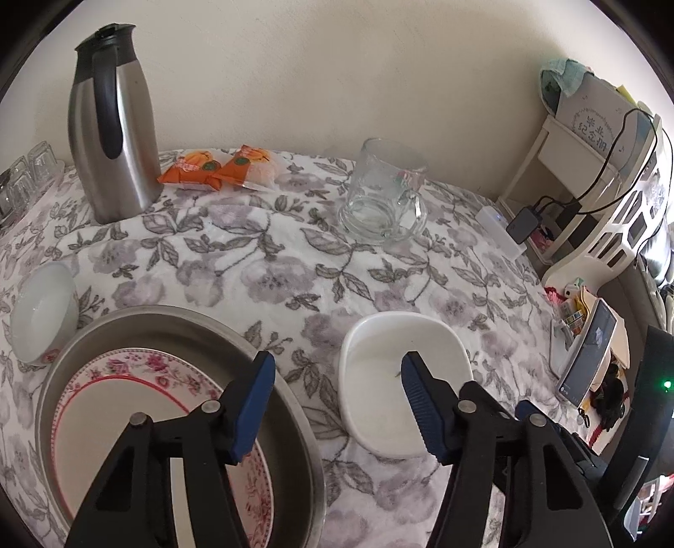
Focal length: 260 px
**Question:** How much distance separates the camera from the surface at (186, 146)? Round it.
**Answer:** 39cm

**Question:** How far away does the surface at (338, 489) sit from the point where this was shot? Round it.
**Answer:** 16cm

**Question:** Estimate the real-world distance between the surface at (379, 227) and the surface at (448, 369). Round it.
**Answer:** 19cm

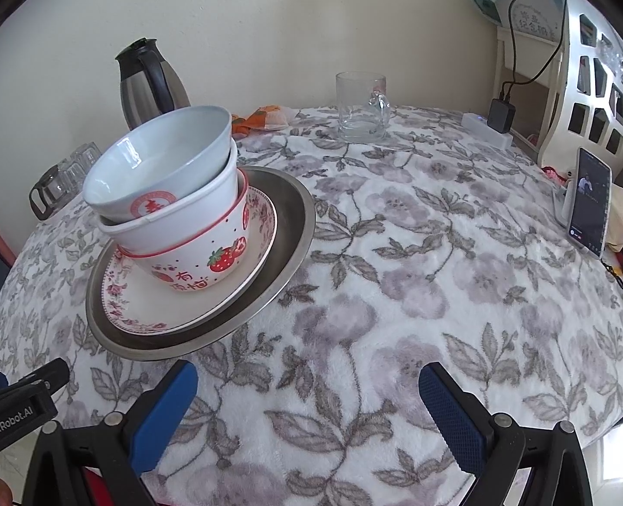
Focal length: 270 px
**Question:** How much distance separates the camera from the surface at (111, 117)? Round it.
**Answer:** 52cm

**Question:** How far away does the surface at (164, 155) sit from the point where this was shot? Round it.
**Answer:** 18cm

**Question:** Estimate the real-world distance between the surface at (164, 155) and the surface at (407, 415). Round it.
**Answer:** 27cm

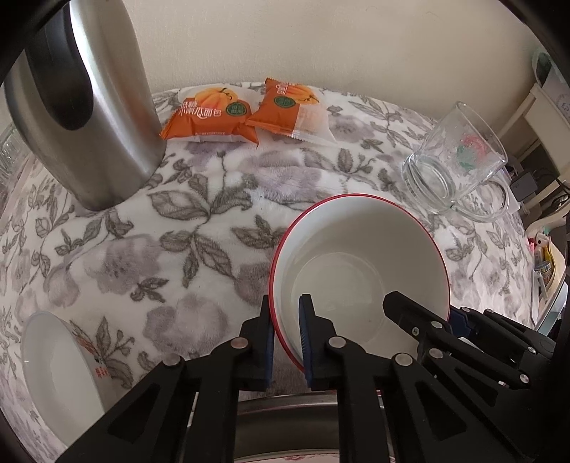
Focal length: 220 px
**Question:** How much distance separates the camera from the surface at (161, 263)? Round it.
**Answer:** 15cm

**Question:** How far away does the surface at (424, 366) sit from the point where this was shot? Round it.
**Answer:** 7cm

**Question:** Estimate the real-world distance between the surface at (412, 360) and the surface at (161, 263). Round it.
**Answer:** 17cm

